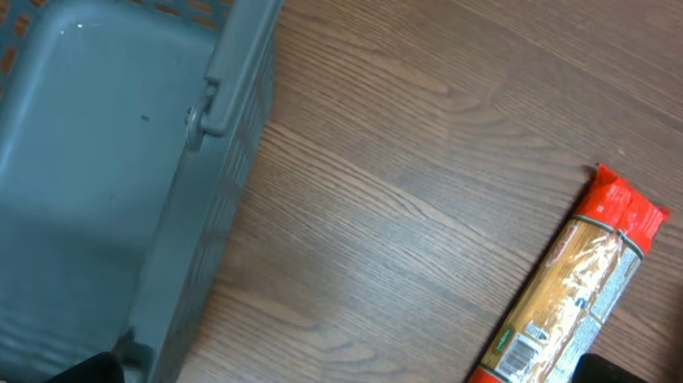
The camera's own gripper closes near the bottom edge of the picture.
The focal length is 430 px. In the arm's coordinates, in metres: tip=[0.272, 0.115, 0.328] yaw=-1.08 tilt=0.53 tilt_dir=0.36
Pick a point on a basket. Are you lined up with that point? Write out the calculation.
Basket: pixel (97, 91)
Going straight down, the gripper lands at: (313, 283)
Error right in the image ≈ -0.216 m
Error up in the image ≈ 0.187 m
Image right, in the arm's axes = (cos(yaw), sin(yaw)) = (cos(-1.08), sin(-1.08)) = (0.471, -0.882)
Image up, in the arm's axes = (-sin(yaw), cos(yaw)) = (0.882, 0.471)
Move = error right * image right + error up * image up = -0.216 * (0.471, -0.882) + 0.187 * (0.882, 0.471) = (0.063, 0.279) m
Goal = tip + move = (0.272, 0.115) + (0.063, 0.279) = (0.335, 0.394) m
Distance to move = sqrt(0.063^2 + 0.279^2) = 0.286 m
Lined up (within 0.02 m)? 0.286 >= 0.02, so no
